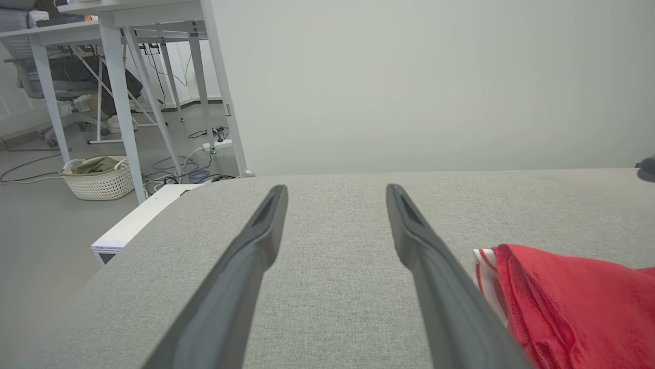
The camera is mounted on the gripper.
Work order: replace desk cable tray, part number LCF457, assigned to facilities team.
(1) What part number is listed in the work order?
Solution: The part number listed is LCF457.
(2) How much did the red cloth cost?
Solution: Can't tell from the photo
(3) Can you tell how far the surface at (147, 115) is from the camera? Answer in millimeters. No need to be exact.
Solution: 2361
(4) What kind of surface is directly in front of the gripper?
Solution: A grey fabric-like surface
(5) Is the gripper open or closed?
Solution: The gripper is open.
